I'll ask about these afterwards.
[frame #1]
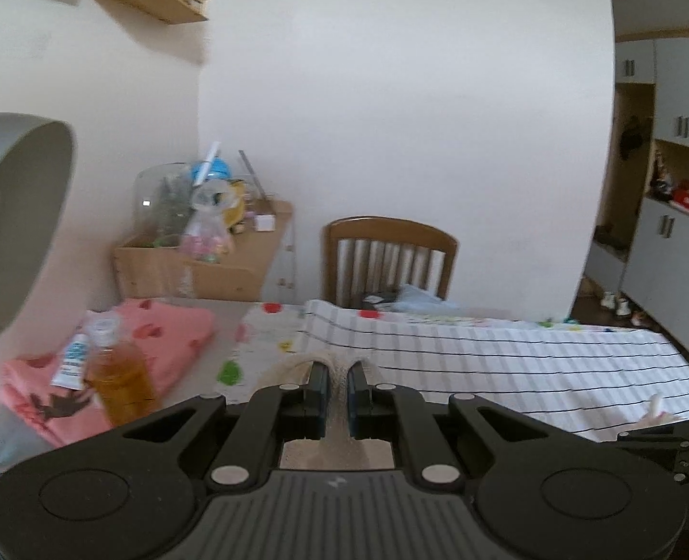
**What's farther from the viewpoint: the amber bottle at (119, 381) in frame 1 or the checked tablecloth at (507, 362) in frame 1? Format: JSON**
{"value": "checked tablecloth"}

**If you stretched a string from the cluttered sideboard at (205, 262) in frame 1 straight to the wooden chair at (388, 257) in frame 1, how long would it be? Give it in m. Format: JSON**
{"value_m": 0.76}

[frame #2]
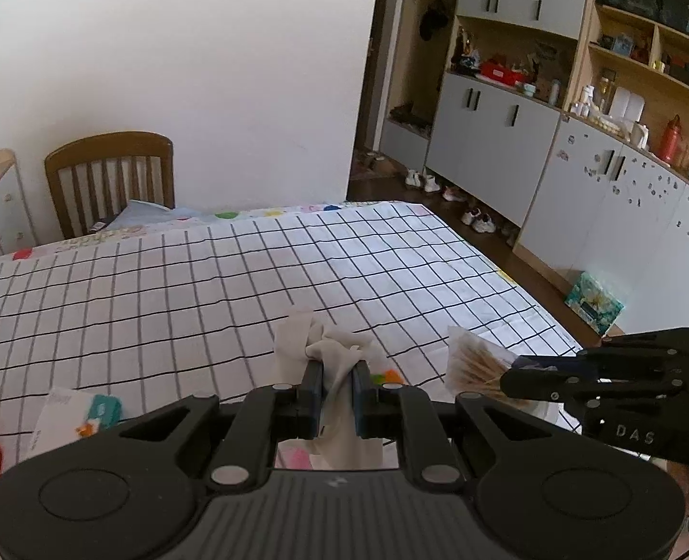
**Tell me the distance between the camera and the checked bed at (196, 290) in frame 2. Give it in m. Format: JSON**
{"value_m": 0.45}

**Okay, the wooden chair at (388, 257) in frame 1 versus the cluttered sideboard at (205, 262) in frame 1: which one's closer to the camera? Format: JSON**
{"value": "cluttered sideboard"}

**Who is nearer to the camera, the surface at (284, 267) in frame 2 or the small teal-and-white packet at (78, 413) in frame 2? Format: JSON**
{"value": "small teal-and-white packet at (78, 413) in frame 2"}

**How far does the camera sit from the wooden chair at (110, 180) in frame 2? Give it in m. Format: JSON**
{"value_m": 0.97}

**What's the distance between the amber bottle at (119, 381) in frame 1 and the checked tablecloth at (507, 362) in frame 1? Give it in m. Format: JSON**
{"value_m": 0.59}

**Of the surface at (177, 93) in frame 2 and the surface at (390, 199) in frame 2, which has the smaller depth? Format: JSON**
{"value": "surface at (177, 93) in frame 2"}

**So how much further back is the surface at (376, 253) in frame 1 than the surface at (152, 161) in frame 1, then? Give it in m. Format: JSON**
{"value_m": 0.47}

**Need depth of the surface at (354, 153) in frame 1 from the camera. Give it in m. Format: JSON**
{"value_m": 1.22}

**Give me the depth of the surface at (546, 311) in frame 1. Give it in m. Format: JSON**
{"value_m": 1.50}

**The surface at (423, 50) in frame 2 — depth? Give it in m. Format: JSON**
{"value_m": 2.65}

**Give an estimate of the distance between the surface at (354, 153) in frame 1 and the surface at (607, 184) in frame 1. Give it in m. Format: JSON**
{"value_m": 2.83}

